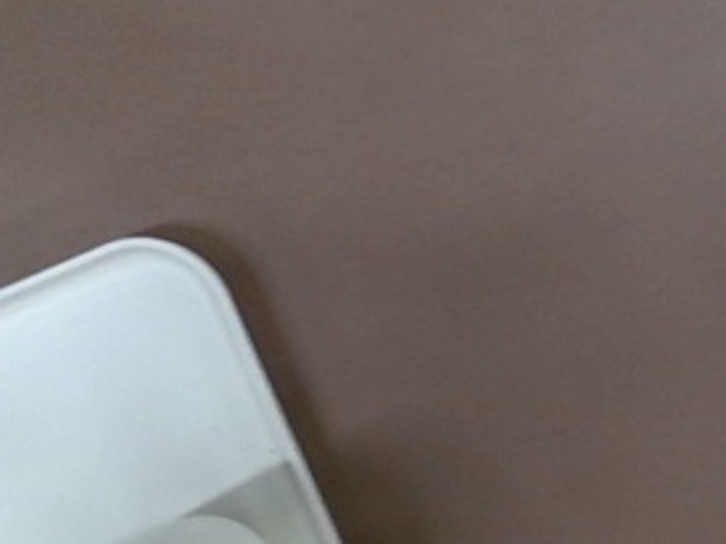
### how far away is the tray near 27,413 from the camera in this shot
39.8 cm.

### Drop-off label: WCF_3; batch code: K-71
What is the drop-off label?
WCF_3

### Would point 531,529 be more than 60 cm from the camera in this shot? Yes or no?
No.

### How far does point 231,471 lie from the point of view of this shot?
38.6 cm.

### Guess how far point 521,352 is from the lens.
36.5 cm.

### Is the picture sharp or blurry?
Somewhat blurry

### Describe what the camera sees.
A plain brownish surface fills most of the view. At the lower left is part of a pale, whitish object with a raised rim, running out of the frame. A grey patch and a pale curved shape show near its bottom edge.

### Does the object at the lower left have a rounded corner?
Yes, it does

